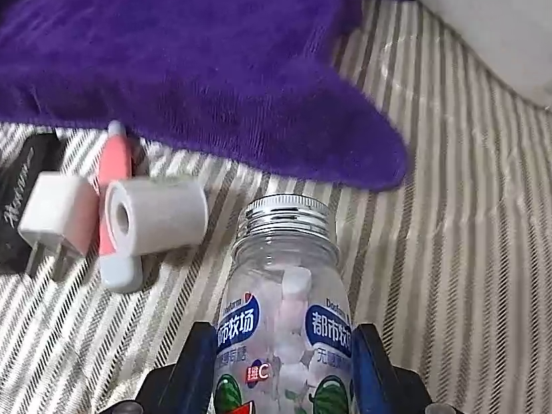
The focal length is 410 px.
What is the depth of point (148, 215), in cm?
14.0
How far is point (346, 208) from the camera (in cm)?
17.4
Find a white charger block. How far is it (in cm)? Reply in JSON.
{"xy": [61, 207], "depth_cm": 14.8}
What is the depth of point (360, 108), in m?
0.166
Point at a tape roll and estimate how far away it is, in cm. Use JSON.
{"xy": [150, 217], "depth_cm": 14.0}
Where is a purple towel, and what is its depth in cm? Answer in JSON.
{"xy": [203, 38], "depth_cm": 23.2}
